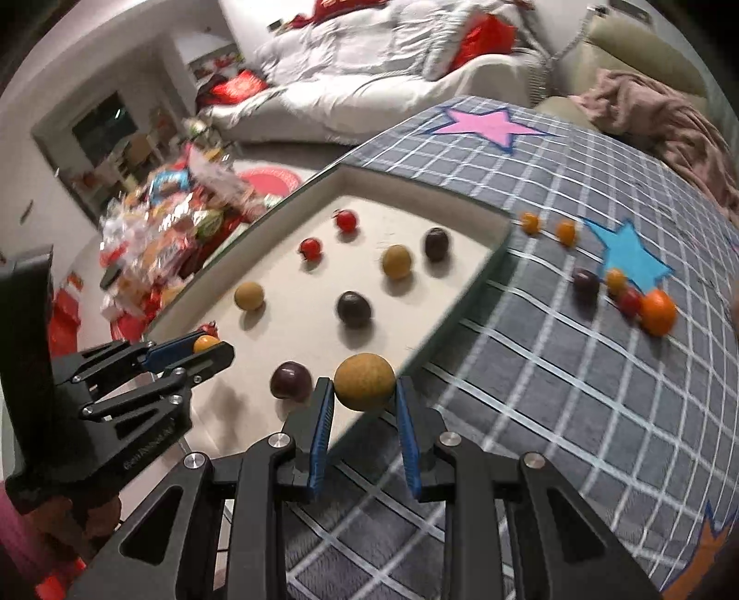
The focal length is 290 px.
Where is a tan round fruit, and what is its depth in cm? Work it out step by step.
Location: (363, 381)
Edges: (333, 382), (395, 382)
Apparent size = 395 - 333 = 62 px
Physical size ≈ 2.6 cm
Distance from the camera = focal length · physical size / apparent size = 290 · 2.6 / 62 = 12.2 cm
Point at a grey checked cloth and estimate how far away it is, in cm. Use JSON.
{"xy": [554, 369], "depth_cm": 15.8}
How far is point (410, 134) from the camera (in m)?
0.379
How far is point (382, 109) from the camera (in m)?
0.953
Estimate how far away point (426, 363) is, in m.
0.183
